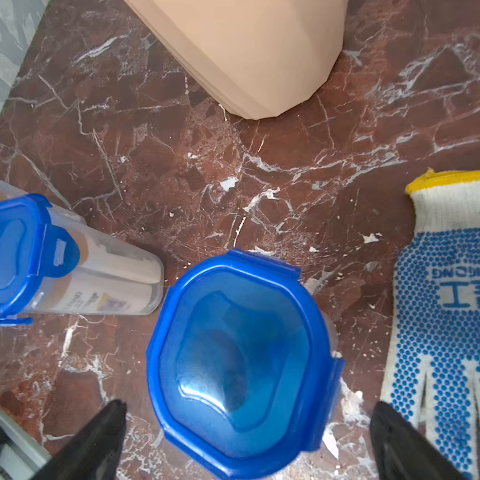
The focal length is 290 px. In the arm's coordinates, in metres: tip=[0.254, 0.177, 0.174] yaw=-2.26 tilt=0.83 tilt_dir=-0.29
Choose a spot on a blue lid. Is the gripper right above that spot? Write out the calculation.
Blue lid: at (244, 370)
Where the gripper would land: (266, 401)
Error right in the picture ≈ -0.010 m
Error up in the picture ≈ 0.010 m
Picture right, in the arm's axes = (cos(yaw), sin(yaw)) = (cos(-2.26), sin(-2.26)) = (-0.636, -0.772)
Picture up, in the arm's axes = (-sin(yaw), cos(yaw)) = (0.772, -0.636)
Move = error right × picture right + error up × picture up = -0.010 × (-0.636, -0.772) + 0.010 × (0.772, -0.636) = (0.014, 0.001) m
Target = tip + move = (0.254, 0.177) + (0.014, 0.001) = (0.268, 0.178) m
Length of the move = √(0.014² + 0.001²) = 0.014 m
Lined up (within 0.02 m)? 0.014 < 0.02, so yes
